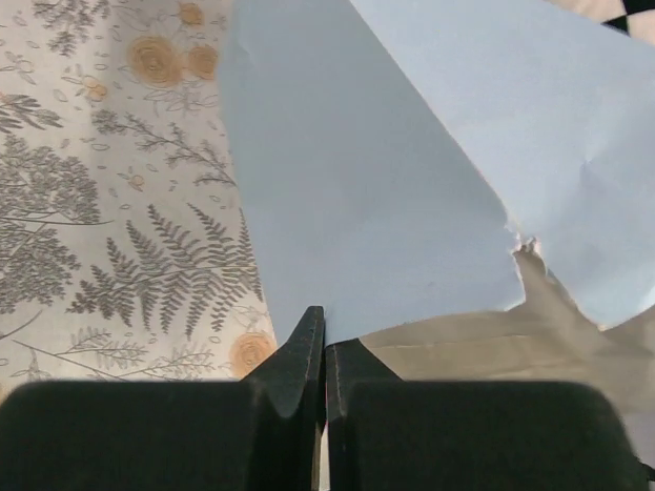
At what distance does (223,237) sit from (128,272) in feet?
0.25

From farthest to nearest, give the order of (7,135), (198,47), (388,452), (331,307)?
(198,47)
(7,135)
(331,307)
(388,452)

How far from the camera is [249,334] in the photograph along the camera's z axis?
364 millimetres

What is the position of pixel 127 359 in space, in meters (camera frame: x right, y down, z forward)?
(-0.136, 0.077, 0.306)

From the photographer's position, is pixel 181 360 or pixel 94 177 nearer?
pixel 94 177

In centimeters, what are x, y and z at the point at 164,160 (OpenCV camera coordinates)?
(-12.1, -6.3, 33.8)

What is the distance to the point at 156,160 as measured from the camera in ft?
1.09

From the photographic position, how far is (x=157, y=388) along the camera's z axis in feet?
0.11

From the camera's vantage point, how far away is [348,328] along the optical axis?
0.404ft

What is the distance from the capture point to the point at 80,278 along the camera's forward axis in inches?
11.60

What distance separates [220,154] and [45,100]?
0.12 metres

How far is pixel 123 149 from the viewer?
32.0 centimetres

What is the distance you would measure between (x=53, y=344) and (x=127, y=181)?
0.386 ft

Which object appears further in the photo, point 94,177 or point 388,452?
point 94,177

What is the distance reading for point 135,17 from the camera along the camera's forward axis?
33.6cm

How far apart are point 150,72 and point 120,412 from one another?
1.169 feet

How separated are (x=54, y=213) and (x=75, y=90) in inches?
3.37

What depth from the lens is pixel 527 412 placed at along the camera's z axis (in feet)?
0.11

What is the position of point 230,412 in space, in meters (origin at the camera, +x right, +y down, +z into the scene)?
(-0.007, 0.012, 0.033)

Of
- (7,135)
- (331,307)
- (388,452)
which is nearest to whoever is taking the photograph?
(388,452)

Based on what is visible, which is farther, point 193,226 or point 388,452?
point 193,226

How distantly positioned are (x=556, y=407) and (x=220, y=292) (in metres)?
0.34

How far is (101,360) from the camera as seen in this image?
0.30 m
